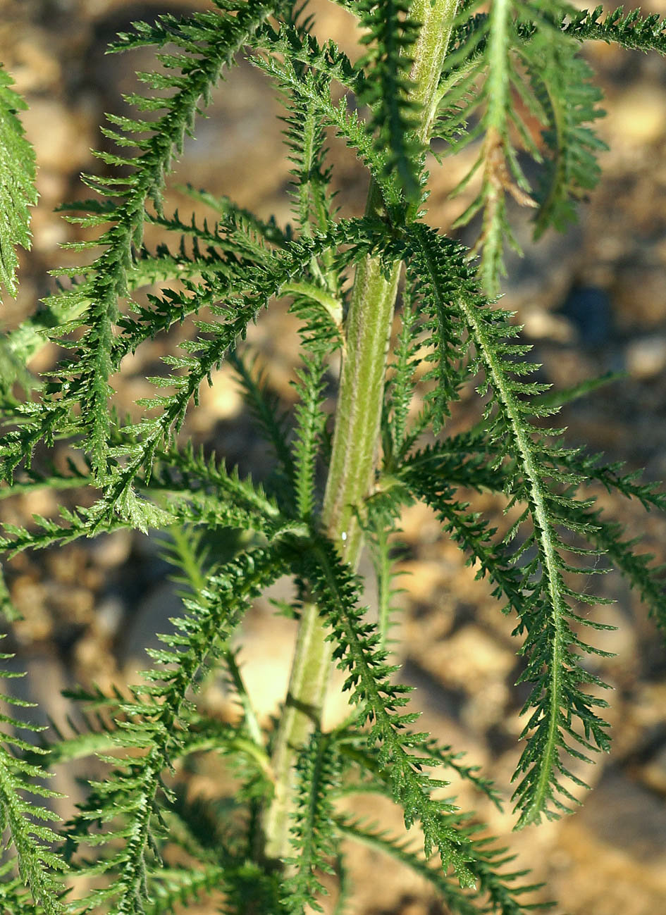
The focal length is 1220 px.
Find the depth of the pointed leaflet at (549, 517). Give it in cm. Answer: around 12.8 centimeters
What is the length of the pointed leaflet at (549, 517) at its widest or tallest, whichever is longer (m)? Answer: around 0.060 meters
